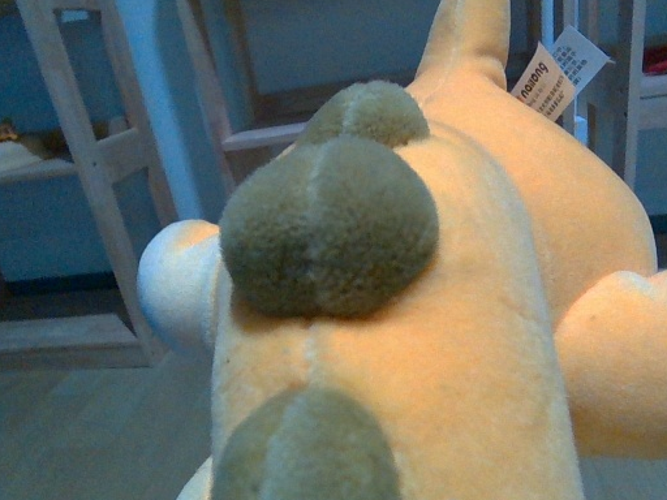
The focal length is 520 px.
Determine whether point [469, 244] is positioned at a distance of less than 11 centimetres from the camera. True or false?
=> True
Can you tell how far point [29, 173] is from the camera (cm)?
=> 107.4 centimetres
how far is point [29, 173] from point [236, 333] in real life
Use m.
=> 1.189 metres
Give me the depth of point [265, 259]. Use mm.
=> 63 millimetres
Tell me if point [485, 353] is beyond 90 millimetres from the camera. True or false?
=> False
